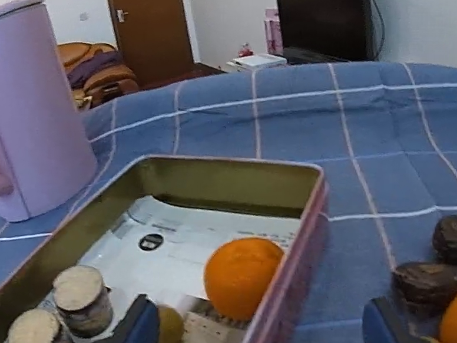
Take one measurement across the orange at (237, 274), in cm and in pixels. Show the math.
Physical size ≈ 4.6 cm
Endpoints: (218, 314), (257, 236)
Size in the image = √((257 − 218)² + (314 − 236)²) = 87 px
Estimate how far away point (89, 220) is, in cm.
23.1
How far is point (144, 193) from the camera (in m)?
0.287
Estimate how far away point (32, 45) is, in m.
0.265
